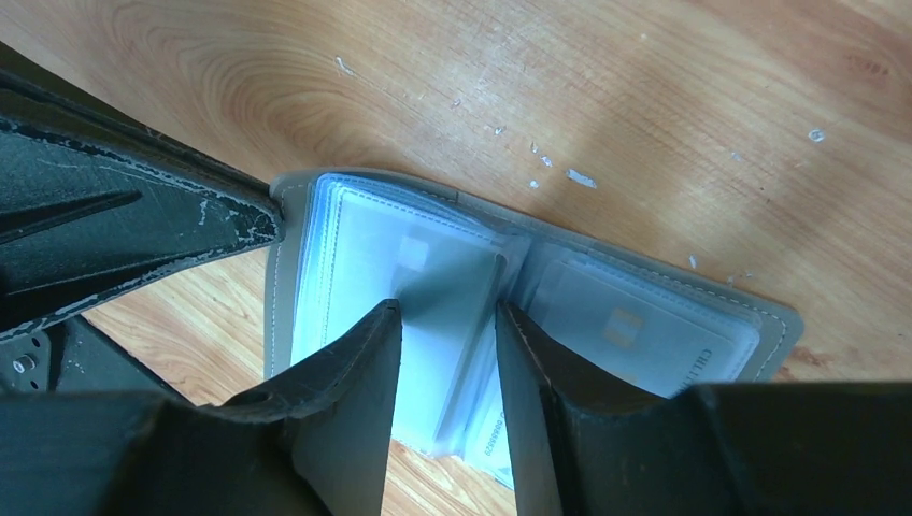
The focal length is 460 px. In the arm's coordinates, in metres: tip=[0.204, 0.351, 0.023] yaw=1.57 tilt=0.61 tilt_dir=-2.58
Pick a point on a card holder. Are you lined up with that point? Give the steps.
Card holder: pixel (390, 237)
Going straight down, the gripper lands at: (433, 310)
Error right in the picture ~ -0.013 m
Error up in the picture ~ 0.024 m
Picture right, in the arm's axes = (cos(yaw), sin(yaw)) = (cos(1.57), sin(1.57)) = (0.001, 1.000)
Picture up, in the arm's axes = (-sin(yaw), cos(yaw)) = (-1.000, 0.001)
Move = error right * picture right + error up * picture up = -0.013 * (0.001, 1.000) + 0.024 * (-1.000, 0.001) = (-0.024, -0.013) m
New position = tip + move = (0.204, 0.351) + (-0.024, -0.013) = (0.180, 0.338) m
Distance to move = sqrt((-0.024)**2 + (-0.013)**2) = 0.027 m
Lined up (within 0.02 m)? 0.027 >= 0.02, so no
